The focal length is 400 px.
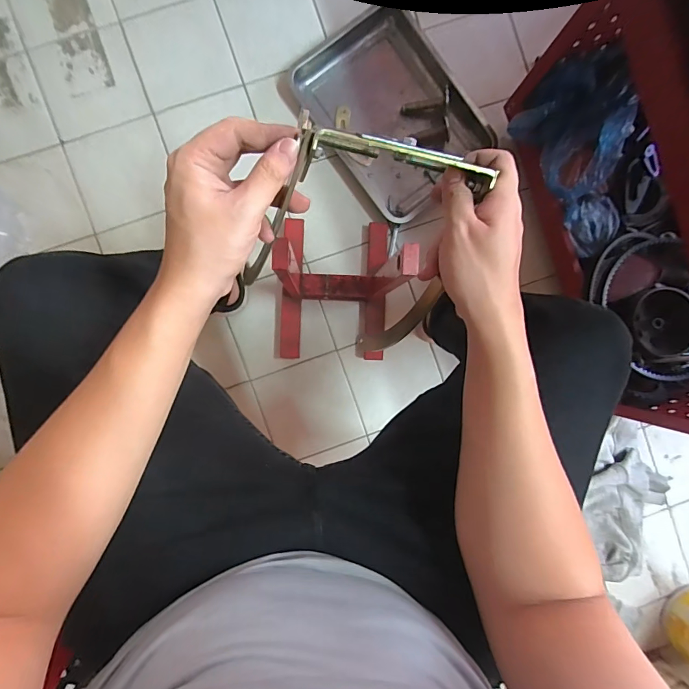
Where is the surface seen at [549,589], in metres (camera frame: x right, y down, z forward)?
(0.140, 0.167, 0.275)

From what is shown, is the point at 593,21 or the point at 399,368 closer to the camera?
the point at 593,21

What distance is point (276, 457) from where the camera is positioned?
1.310 feet

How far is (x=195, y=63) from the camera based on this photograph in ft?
2.658

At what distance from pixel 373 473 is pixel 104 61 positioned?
958 millimetres

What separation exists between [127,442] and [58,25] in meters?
0.975

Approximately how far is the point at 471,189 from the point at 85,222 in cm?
83.3

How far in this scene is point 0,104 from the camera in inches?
31.53

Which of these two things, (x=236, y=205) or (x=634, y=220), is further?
(x=634, y=220)

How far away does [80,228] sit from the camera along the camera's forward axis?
82.1 cm

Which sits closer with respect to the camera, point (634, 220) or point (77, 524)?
point (77, 524)

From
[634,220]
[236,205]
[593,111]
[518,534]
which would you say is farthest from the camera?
[634,220]

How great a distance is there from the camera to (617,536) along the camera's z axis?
2.863 feet

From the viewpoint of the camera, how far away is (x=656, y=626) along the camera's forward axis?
0.877 meters

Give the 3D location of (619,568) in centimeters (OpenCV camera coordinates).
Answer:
(59.6, 48.5, 87.1)

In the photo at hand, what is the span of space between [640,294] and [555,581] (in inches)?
26.32

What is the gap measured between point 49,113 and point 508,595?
1.093m

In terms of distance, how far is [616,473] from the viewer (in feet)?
2.741

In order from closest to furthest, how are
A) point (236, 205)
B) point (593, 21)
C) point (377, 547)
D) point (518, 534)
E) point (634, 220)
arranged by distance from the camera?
point (236, 205), point (518, 534), point (377, 547), point (593, 21), point (634, 220)

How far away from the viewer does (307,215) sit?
2.866 feet

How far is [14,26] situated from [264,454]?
998mm

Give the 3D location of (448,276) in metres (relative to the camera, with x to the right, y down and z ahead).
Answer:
(0.074, -0.048, 0.285)

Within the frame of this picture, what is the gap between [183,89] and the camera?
2.668 feet
